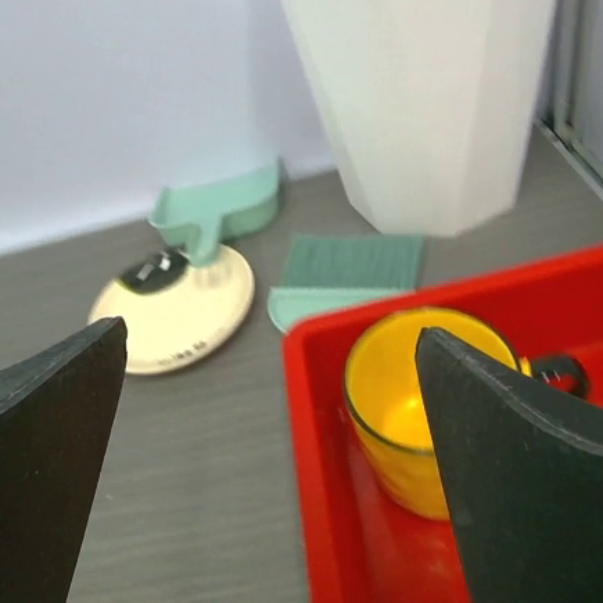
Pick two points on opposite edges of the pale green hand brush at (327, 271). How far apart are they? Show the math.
Real size ~ 13.9 cm
Opposite edges: (271, 290), (424, 239)
Apparent size = sqrt((424 - 271)**2 + (290 - 239)**2) = 161 px
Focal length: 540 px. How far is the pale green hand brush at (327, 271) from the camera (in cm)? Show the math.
Distance = focal length * real size / apparent size = 540 * 13.9 / 161 = 46.6 cm
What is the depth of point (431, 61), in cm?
35.4
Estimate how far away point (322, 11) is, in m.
0.358
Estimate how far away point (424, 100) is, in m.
0.376
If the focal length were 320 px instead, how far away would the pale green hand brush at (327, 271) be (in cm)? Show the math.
Distance = focal length * real size / apparent size = 320 * 13.9 / 161 = 27.6 cm
